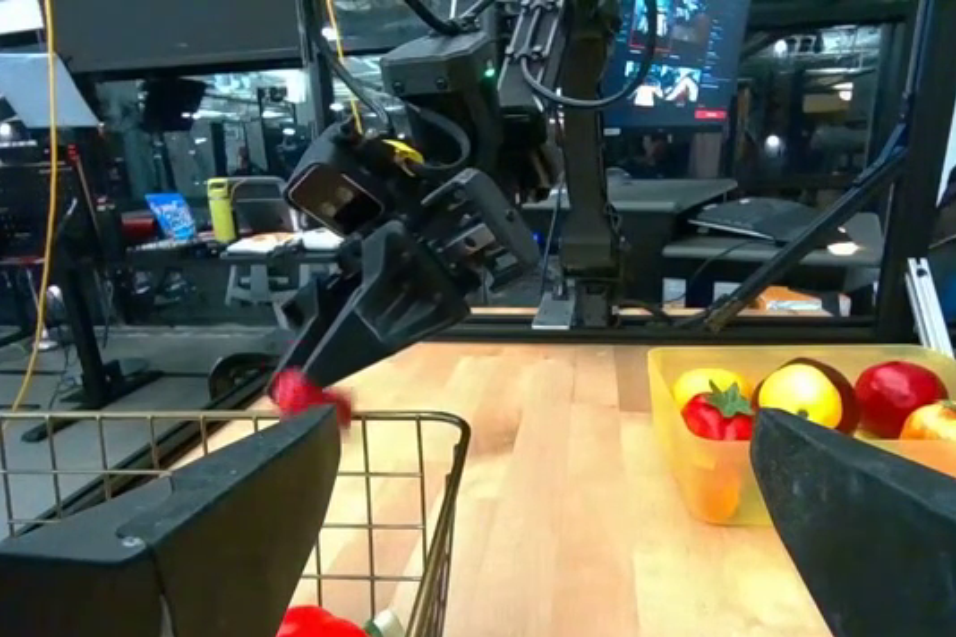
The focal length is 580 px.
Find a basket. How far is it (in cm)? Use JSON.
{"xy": [376, 569], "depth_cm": 36.6}
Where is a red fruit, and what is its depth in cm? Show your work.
Position in the image: (897, 385)
Edges: (862, 419), (924, 368)
Size in the image = √((924 - 862)² + (419 - 368)²) = 80 px
Real size ≈ 5.4 cm
Distance = focal length · real size / size in the image = 580 · 5.4 / 80 = 39.1 cm
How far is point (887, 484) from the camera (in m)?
0.07
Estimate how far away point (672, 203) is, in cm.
115.6
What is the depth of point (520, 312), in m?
0.86
